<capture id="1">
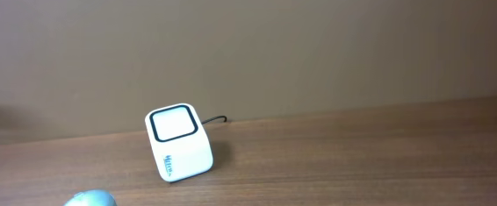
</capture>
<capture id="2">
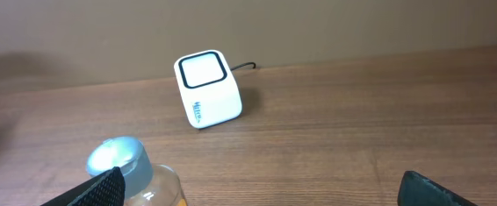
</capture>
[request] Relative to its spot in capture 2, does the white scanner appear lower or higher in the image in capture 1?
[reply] lower
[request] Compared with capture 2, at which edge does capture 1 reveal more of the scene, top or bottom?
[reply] top
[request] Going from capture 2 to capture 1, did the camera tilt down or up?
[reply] up
